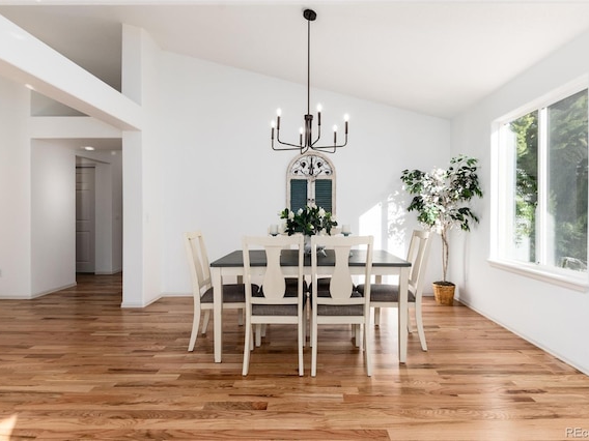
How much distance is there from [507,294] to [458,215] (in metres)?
1.17

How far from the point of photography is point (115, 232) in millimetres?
7892

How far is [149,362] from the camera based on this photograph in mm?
3029

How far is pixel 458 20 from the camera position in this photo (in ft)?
10.2

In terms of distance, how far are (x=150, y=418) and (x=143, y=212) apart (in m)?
3.13

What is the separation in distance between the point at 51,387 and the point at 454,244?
186 inches

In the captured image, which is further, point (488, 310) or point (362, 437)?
point (488, 310)

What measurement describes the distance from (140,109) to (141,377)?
3.35 metres

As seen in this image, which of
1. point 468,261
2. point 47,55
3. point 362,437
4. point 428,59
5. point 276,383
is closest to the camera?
point 362,437

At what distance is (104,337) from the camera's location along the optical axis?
12.0 ft

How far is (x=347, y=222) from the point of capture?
218 inches

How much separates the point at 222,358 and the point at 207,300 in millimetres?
501

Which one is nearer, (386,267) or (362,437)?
(362,437)

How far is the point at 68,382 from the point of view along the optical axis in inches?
106

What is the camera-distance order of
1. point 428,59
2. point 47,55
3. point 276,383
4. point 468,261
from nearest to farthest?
point 276,383 → point 47,55 → point 428,59 → point 468,261

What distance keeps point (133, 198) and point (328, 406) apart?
143 inches

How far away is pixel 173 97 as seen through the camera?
18.2 feet

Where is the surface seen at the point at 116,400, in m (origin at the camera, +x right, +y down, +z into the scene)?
(-1.10, 1.11, 2.42)

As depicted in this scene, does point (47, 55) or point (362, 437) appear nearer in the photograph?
point (362, 437)

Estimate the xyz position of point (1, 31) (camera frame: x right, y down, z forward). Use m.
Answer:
(-2.01, -1.30, 2.71)

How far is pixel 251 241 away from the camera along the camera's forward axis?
108 inches

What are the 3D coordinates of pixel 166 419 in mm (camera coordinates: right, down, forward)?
(-715, 1116, 2192)

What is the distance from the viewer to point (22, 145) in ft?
17.5
